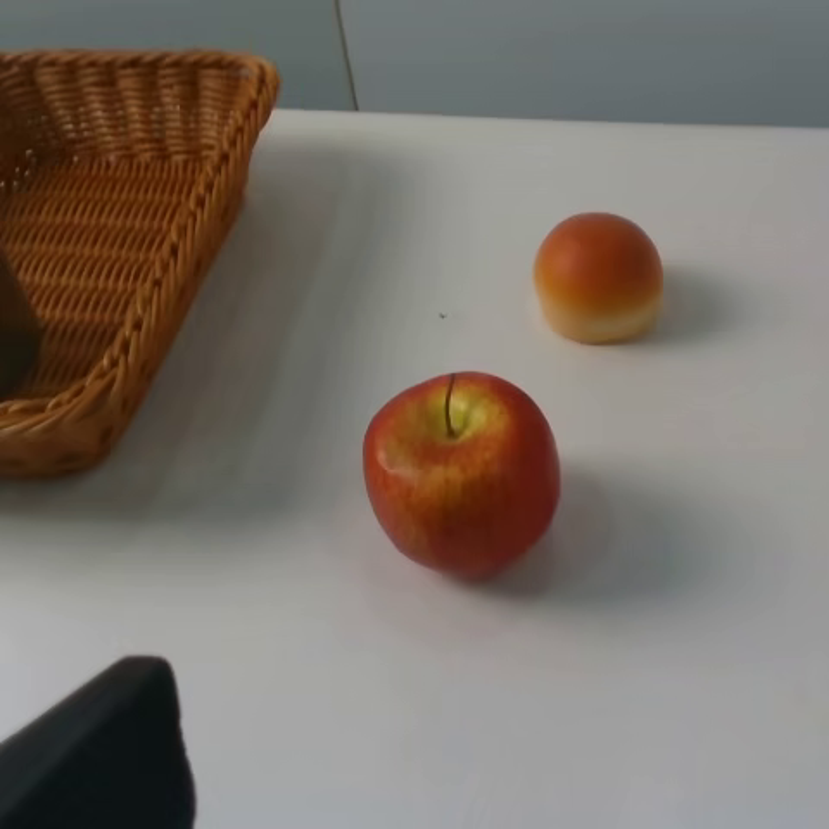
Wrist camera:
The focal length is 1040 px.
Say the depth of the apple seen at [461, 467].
It's 391 mm away.
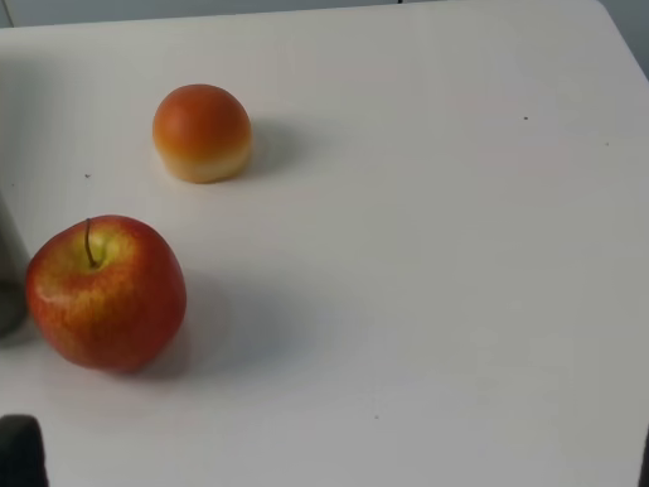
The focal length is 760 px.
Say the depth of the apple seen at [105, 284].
It's 377 mm away.
